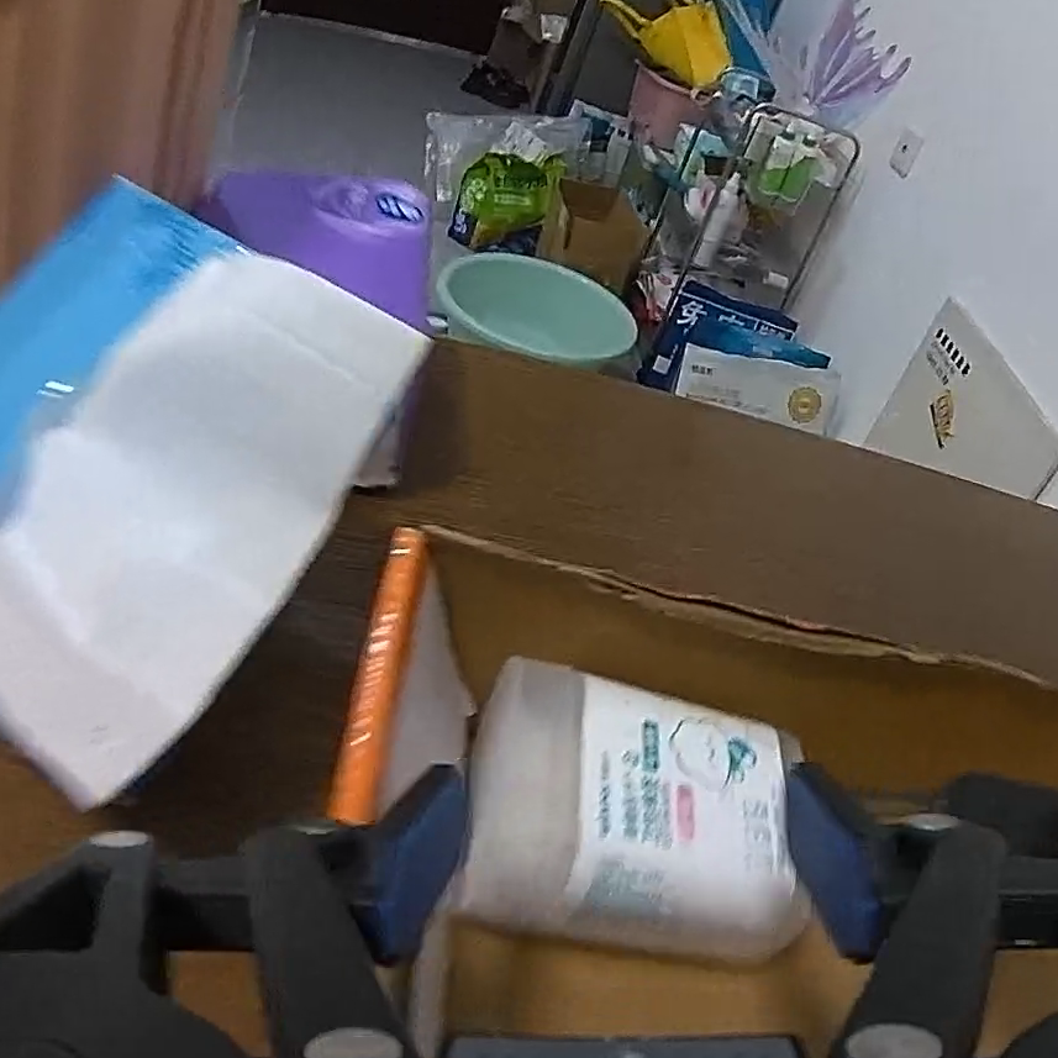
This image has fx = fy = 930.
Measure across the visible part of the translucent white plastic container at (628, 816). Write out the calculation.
Real size ≈ 6.4 cm
Opposite edges: (621, 946), (663, 696)
Size in the image = sqrt((663 - 621)^2 + (946 - 696)^2) = 254 px
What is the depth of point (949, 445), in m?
1.31
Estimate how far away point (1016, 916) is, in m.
0.09
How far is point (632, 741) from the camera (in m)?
0.22
